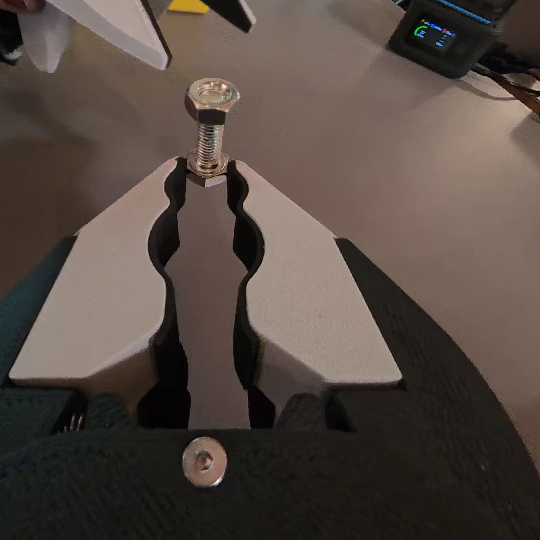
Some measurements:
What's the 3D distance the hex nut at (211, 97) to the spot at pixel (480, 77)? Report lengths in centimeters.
Somewhere around 37.5 centimeters.
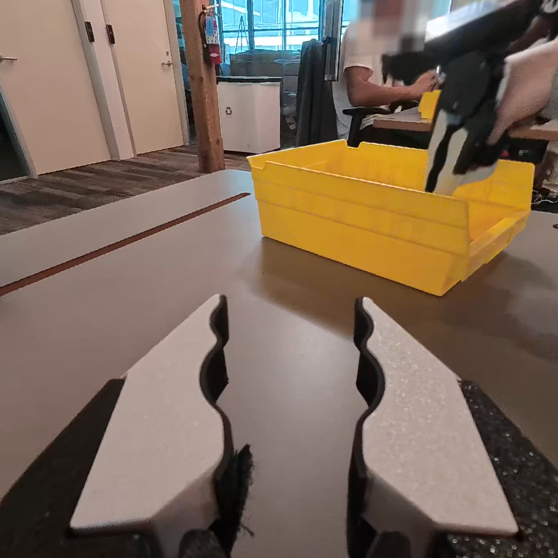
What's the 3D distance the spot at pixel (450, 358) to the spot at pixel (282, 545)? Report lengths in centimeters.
Somewhere around 20.1 centimeters.
